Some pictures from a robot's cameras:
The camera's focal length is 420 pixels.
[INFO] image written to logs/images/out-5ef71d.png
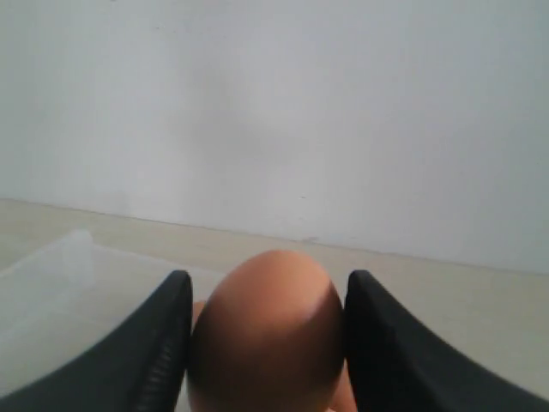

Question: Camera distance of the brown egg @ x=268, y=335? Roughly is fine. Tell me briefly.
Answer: Maybe 95 mm.

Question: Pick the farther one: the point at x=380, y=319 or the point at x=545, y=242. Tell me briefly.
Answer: The point at x=545, y=242 is more distant.

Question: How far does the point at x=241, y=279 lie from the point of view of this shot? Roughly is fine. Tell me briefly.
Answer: Depth: 106 mm.

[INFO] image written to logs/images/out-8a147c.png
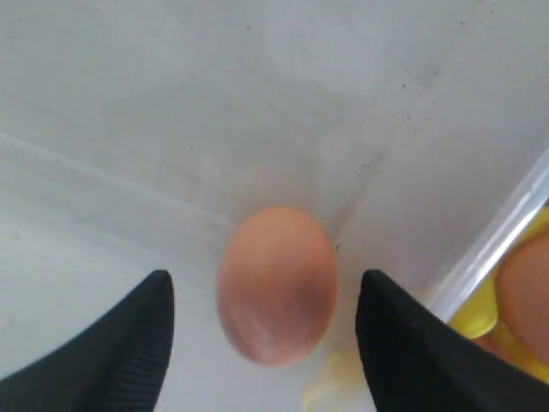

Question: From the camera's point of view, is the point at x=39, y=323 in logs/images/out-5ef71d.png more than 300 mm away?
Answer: Yes

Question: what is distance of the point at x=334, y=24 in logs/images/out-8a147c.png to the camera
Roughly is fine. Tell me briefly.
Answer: It's about 127 mm away.

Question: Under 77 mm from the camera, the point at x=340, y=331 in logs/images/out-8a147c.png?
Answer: No

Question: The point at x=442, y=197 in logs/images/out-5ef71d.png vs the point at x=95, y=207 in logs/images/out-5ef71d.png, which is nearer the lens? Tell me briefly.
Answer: The point at x=442, y=197 in logs/images/out-5ef71d.png, it seems.

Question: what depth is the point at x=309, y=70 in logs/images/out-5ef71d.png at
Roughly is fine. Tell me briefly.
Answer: That's 491 mm.

